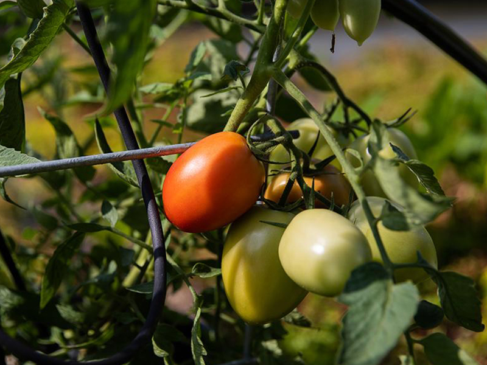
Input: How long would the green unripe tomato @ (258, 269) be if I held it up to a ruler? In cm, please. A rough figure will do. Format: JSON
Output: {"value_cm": 7}
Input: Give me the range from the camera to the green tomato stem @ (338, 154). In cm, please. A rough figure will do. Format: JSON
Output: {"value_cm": 47}
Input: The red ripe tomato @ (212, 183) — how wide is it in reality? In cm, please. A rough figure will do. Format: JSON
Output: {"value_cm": 5}
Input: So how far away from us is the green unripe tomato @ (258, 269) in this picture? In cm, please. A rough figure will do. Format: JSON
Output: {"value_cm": 50}
